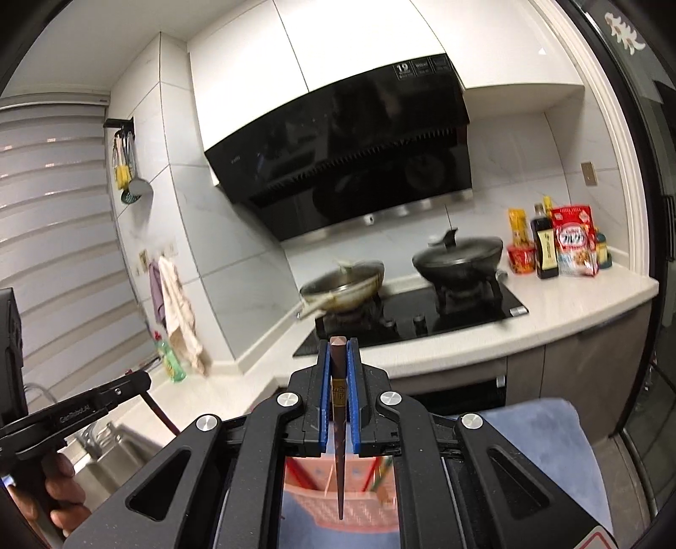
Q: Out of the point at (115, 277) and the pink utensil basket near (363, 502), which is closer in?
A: For the point at (115, 277) versus the pink utensil basket near (363, 502), closer to the camera is the pink utensil basket near (363, 502).
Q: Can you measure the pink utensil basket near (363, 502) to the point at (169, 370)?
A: A straight line from the pink utensil basket near (363, 502) to the point at (169, 370) would be 38.4 inches long.
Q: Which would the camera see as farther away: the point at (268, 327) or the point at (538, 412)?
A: Out of the point at (268, 327) and the point at (538, 412), the one further from the camera is the point at (268, 327).
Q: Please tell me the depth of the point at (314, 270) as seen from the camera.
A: In camera coordinates, the point at (314, 270) has a depth of 50.4 inches.
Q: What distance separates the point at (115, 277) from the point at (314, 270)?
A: distance from the point at (115, 277) to the point at (314, 270) is roughly 37.5 inches
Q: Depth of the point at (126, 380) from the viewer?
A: The point at (126, 380) is at a depth of 5.6 inches.
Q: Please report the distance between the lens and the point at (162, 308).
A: The range from the camera to the point at (162, 308) is 30.6 inches.
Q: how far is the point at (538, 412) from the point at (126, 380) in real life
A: In the real scene, the point at (126, 380) and the point at (538, 412) are separated by 24.7 inches, point to point.
